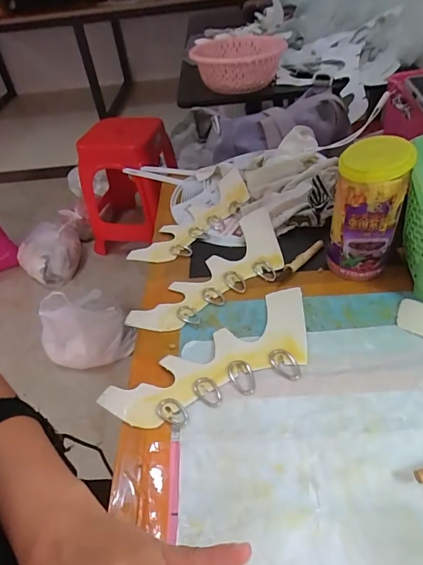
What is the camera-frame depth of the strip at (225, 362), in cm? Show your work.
Opposite edges: (99, 405), (300, 288)
Real span across the view ≈ 21.7 cm
Span in the image = √((300 - 99)² + (405 - 288)²) = 233 px
Focal length ≈ 390 px
Distance = focal length × real span / span in the image = 390 × 21.7 / 233 = 36.3 cm
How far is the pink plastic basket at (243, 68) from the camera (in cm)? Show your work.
Opposite edges: (189, 51), (286, 48)
Real span across the view ≈ 23.5 cm
Span in the image = √((286 - 189)² + (51 - 48)²) = 97 px
Distance = focal length × real span / span in the image = 390 × 23.5 / 97 = 94.5 cm
